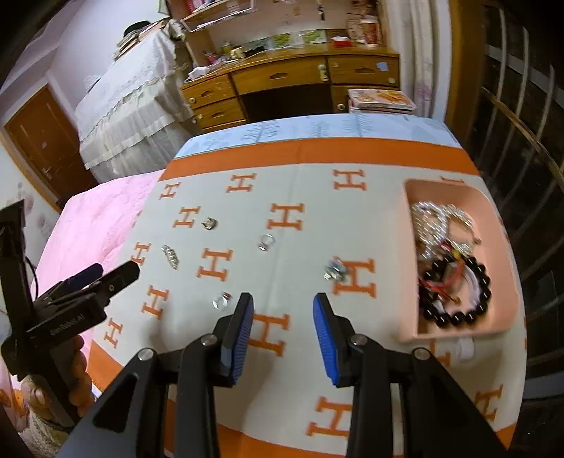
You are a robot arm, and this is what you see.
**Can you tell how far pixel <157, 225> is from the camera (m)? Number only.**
0.351

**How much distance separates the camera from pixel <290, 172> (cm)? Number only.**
33.1

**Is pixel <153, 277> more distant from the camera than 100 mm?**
Yes

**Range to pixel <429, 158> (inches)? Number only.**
11.2

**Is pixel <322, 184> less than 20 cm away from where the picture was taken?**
No

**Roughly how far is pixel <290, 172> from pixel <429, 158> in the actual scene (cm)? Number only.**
24.3

